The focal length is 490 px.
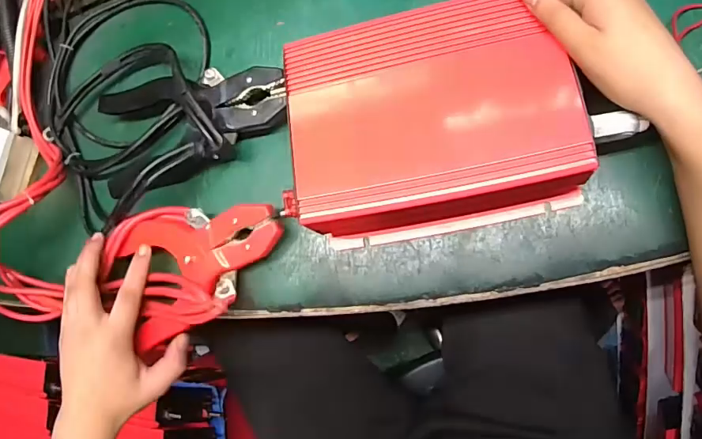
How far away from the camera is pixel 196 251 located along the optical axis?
396mm

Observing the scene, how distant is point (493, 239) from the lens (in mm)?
361

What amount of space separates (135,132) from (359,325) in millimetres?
621

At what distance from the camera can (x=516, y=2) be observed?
11.93 inches

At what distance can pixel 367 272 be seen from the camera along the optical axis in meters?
0.384

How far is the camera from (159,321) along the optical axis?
0.402m

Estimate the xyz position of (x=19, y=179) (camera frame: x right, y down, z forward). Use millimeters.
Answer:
(-388, -33, 477)

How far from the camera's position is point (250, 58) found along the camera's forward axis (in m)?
0.434

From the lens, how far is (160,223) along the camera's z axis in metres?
0.412

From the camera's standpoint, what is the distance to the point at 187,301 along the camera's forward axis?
386mm

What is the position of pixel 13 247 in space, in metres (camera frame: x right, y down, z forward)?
(-0.426, 0.054, 0.514)

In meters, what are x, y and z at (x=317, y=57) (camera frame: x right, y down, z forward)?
(-0.024, -0.119, 0.344)

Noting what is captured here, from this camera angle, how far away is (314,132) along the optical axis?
73.6 centimetres
